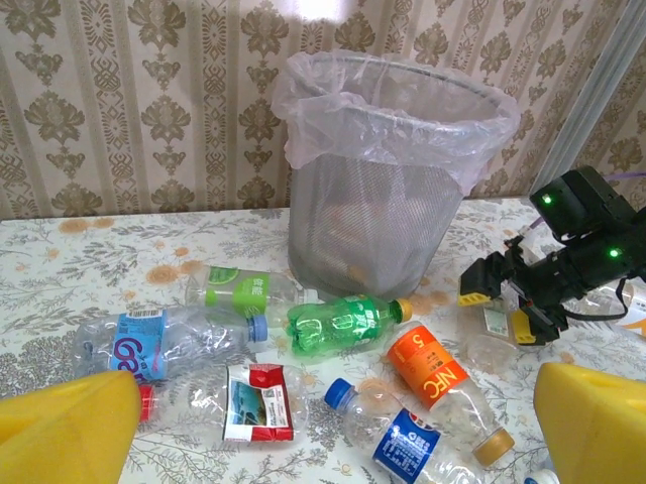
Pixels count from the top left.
Q: Drawing a vertical divider line midway between the green bottle at (344, 323) and the orange NFC bottle at (454, 400), which side of it is the green bottle at (344, 323) on, left or right?
A) left
B) right
A: A)
Q: Knock the orange NFC bottle at (454, 400) into the green bottle at (344, 323): which way does the green bottle at (344, 323) go on camera, right or left?
A) left
B) right
A: A)
